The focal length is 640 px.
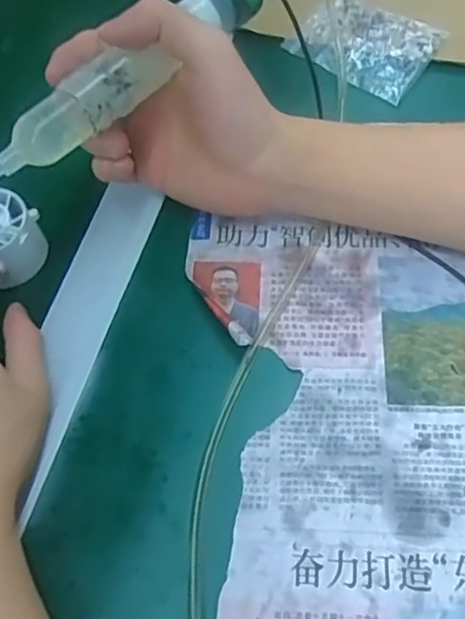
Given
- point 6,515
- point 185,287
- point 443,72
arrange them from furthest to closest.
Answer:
point 443,72
point 185,287
point 6,515

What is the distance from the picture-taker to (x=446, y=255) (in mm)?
371

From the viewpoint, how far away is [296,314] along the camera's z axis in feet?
1.19

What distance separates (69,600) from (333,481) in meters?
0.14

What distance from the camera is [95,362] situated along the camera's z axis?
13.94 inches

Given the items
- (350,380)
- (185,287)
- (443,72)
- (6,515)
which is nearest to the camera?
(6,515)

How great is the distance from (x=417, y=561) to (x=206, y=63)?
26.2cm

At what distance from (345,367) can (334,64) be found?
0.756ft

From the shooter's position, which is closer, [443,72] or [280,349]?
[280,349]

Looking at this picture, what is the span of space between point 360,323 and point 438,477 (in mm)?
92

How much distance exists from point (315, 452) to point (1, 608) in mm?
159

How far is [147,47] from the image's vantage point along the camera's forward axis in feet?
1.06

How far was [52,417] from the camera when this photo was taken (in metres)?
0.33

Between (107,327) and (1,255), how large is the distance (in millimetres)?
79

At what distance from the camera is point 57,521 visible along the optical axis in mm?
311

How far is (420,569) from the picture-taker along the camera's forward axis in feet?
0.95

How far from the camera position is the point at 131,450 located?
32.7cm

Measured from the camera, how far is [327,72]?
1.480ft

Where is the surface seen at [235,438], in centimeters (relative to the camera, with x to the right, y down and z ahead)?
(0.2, 6.7, 32.9)

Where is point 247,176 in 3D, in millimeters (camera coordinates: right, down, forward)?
(8, -72, 350)

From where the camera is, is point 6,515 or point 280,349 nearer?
point 6,515

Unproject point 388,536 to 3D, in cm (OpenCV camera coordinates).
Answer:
(7.4, 10.8, 29.7)

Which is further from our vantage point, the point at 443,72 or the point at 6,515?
the point at 443,72
